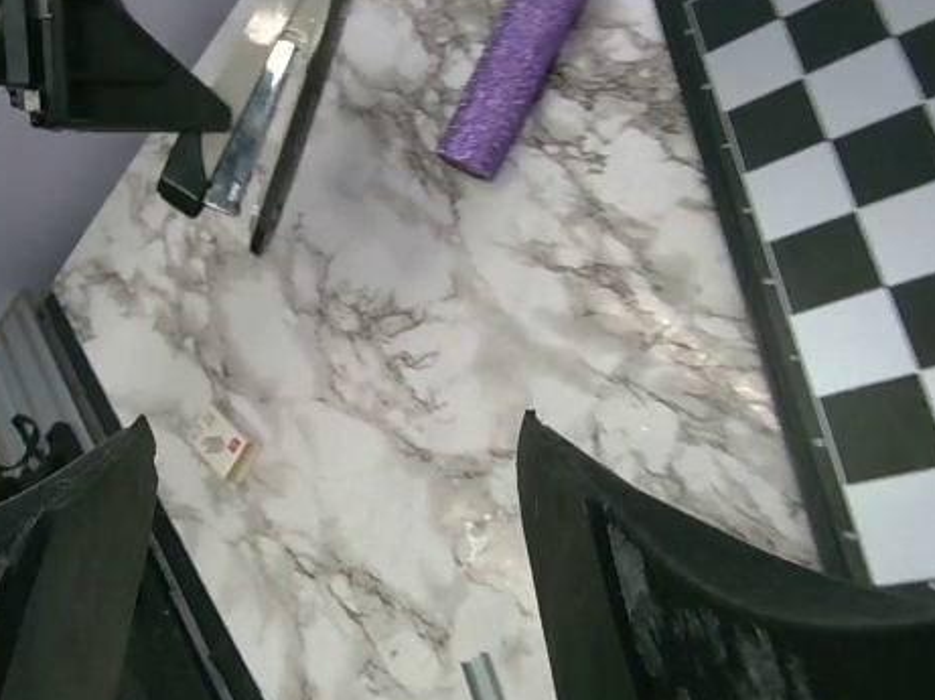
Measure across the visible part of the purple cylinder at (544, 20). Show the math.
Physical size ≈ 3.8 cm
Endpoints: (507, 2), (567, 32)
Size in pixels = √((567 − 507)² + (32 − 2)²) = 67 px
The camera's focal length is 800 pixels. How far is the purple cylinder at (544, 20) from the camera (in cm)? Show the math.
Depth = focal length × physical size / size in pixels = 800 × 3.8 / 67 = 45.4 cm
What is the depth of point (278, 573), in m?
0.481
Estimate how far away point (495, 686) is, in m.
0.376
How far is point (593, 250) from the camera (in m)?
0.414
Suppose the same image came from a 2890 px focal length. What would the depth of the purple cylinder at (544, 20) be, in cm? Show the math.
Depth = focal length × physical size / size in pixels = 2890 × 3.8 / 67 = 163.9 cm
